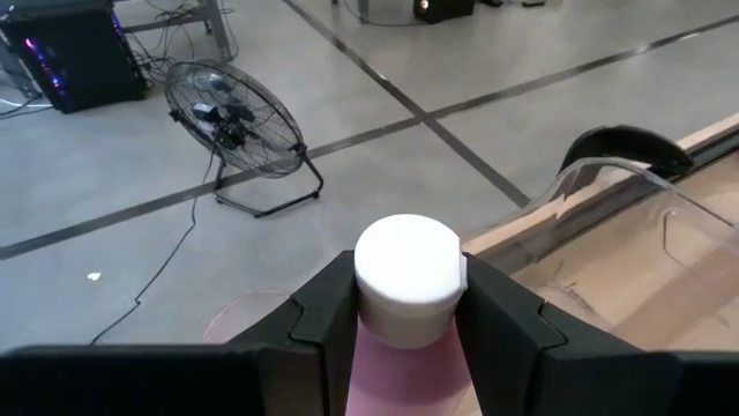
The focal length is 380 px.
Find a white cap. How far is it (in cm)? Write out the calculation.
Pixel: (409, 259)
Endpoints: (410, 215), (410, 348)
Apparent size = 348 - 215 = 133 px
True size ~ 3.2 cm
Distance = focal length * true size / apparent size = 380 * 3.2 / 133 = 9.1 cm
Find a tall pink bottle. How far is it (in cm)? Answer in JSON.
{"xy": [409, 371], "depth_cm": 9.3}
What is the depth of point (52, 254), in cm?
135.7
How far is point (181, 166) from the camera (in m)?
1.72
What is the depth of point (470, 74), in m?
2.42
